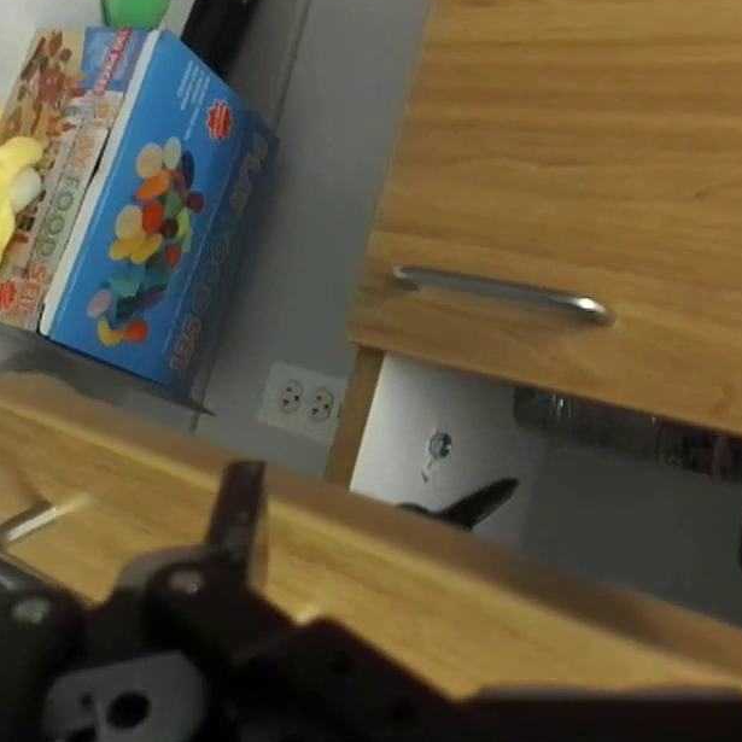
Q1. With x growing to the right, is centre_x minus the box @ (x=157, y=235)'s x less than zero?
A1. no

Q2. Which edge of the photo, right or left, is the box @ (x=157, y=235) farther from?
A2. right

